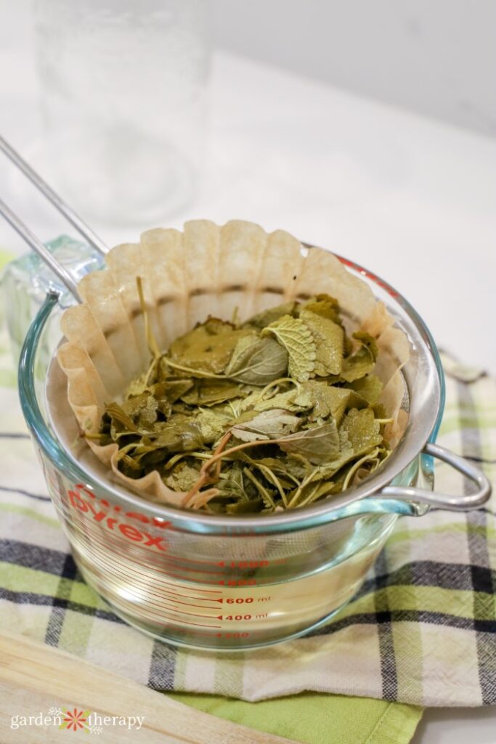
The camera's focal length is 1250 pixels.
### In the real world, how wide is the paper coffee filter?
A) 18.0 cm
B) 26.1 cm
C) 12.5 cm
D) 8.7 cm
C

### Give the depth of the paper coffee filter relative to the camera.
A) 52.6 cm
B) 125.7 cm
C) 194.4 cm
D) 81.3 cm
A

